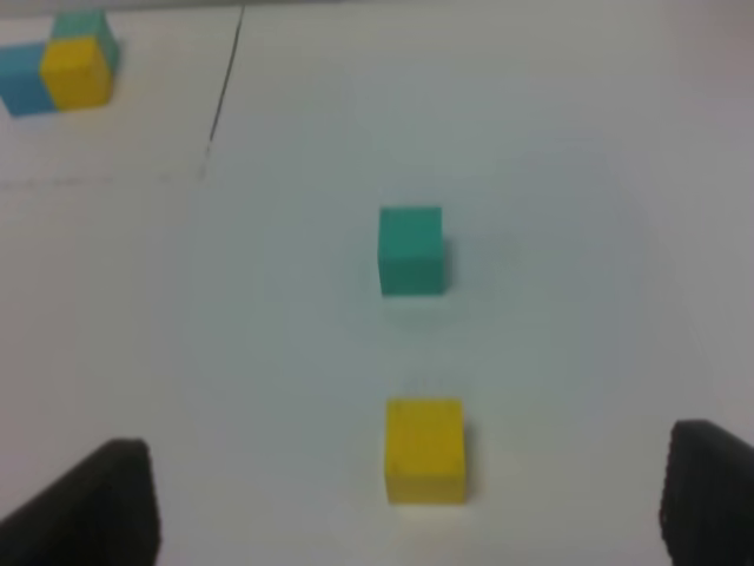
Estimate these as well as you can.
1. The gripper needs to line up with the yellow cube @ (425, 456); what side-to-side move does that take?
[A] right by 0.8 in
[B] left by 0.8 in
A
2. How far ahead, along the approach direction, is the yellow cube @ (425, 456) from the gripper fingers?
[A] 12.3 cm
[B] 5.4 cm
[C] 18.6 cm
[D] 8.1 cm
C
